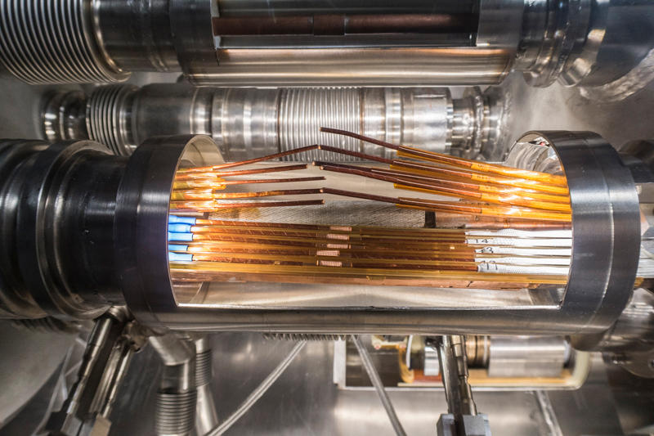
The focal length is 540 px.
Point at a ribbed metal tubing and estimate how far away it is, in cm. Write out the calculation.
Location: (319, 115)
Edge pixels: (278, 123), (361, 114)
Apparent span = √((361 − 278)² + (123 − 114)²) = 83 px
True span ≈ 6.7 cm
Distance = focal length × true span / apparent span = 540 × 6.7 / 83 = 43.6 cm
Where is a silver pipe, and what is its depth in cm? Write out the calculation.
Location: (277, 119)
Edge pixels: (42, 115), (499, 122)
Apparent span = √((499 − 42)² + (122 − 115)²) = 457 px
True span ≈ 36.8 cm
Distance = focal length × true span / apparent span = 540 × 36.8 / 457 = 43.5 cm
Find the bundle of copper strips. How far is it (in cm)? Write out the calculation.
Location: (378, 243)
Edge pixels: (172, 226), (567, 226)
Apparent span = 567 − 172 = 395 px
True span ≈ 23.1 cm
Distance = focal length × true span / apparent span = 540 × 23.1 / 395 = 31.6 cm
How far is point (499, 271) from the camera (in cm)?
31.3
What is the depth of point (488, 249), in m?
0.320
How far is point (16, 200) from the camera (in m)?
0.301
